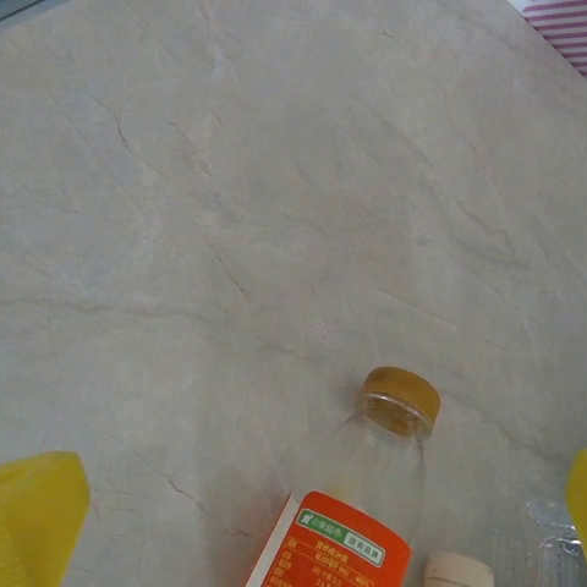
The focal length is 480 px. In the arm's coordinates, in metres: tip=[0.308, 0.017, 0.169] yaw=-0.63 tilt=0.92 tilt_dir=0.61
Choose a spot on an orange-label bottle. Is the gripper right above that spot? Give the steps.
Orange-label bottle: pixel (366, 477)
Where the gripper would land: (198, 487)
Error right in the picture ≈ 0.084 m
Error up in the picture ≈ 0.005 m
Picture right, in the arm's axes = (cos(yaw), sin(yaw)) = (cos(-0.63), sin(-0.63)) = (0.808, -0.589)
Picture up, in the arm's axes = (-sin(yaw), cos(yaw)) = (0.589, 0.808)
Move = error right × picture right + error up × picture up = 0.084 × (0.808, -0.589) + 0.005 × (0.589, 0.808) = (0.071, -0.045) m
Target = tip + move = (0.308, 0.017) + (0.071, -0.045) = (0.379, -0.028) m
Distance to move = √(0.071² + (-0.045)²) = 0.084 m
Lined up (within 0.02 m)? 0.084 ≥ 0.02, so no
